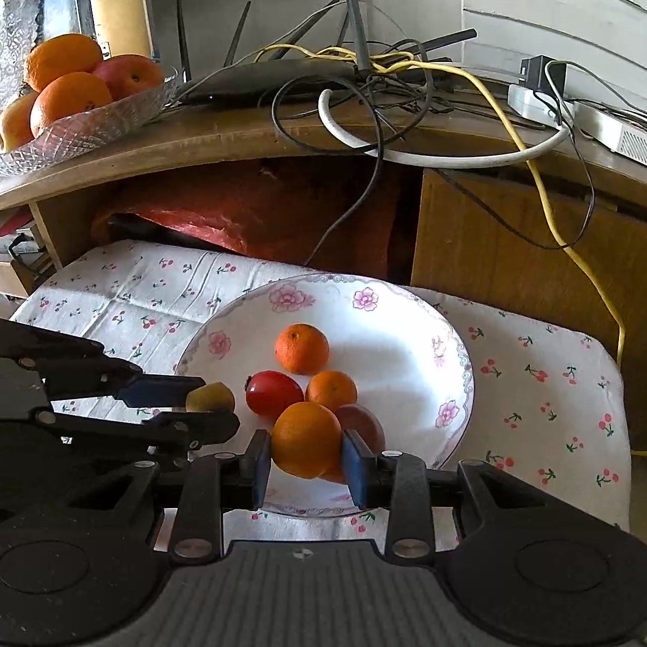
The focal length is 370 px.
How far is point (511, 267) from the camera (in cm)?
24.9
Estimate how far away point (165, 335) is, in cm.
29.3
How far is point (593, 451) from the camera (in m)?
0.18
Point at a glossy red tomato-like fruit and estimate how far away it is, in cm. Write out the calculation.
Location: (274, 393)
Edge pixels: (249, 408), (290, 378)
Size in pixels = √((290 − 249)² + (408 − 378)²) = 51 px
True size ≈ 3.1 cm
Depth = focal length × true size / size in pixels = 370 × 3.1 / 51 = 22.5 cm
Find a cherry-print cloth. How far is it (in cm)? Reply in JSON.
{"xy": [553, 377], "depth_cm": 22.2}
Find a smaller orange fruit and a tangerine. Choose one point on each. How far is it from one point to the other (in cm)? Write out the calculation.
Smaller orange fruit: at (332, 391), depth ≈ 20.9 cm
Tangerine: at (302, 348), depth ≈ 23.3 cm
Gap across the image ≈ 2.9 cm
Depth gap = 23.3 − 20.9 = 2.4 cm
Distance = √(gap across the image² + depth gap²) = √(2.9² + 2.4²) = 3.8 cm
